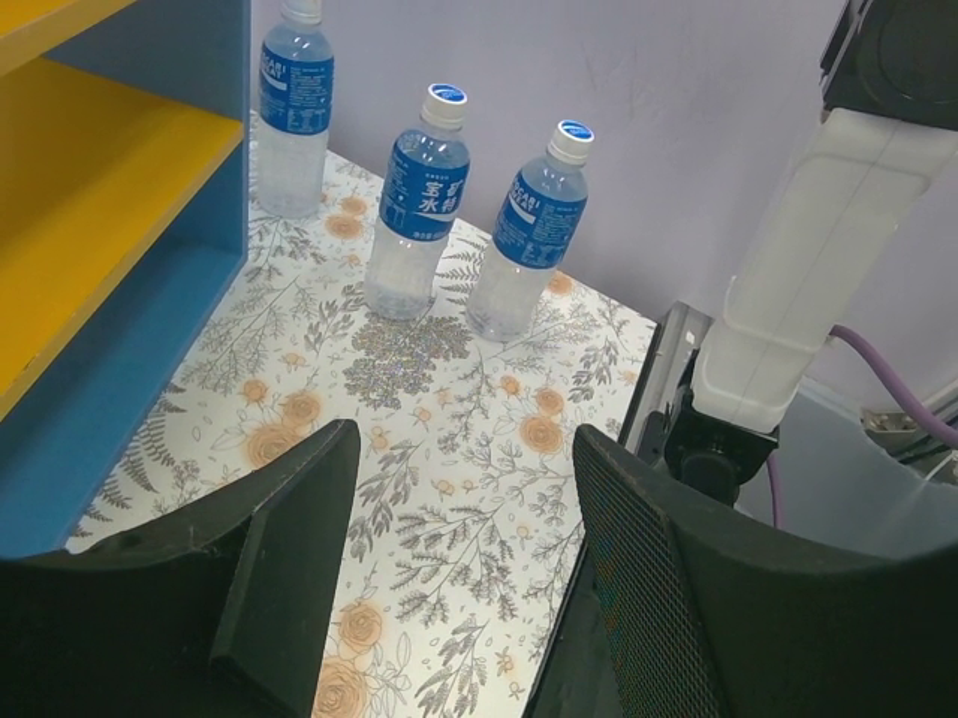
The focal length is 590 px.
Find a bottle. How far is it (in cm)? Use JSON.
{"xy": [427, 172], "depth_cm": 43.8}
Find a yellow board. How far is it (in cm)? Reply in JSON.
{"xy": [105, 157], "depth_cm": 37.1}
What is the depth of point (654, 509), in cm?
8.9
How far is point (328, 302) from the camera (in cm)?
54.2
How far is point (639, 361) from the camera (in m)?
0.611
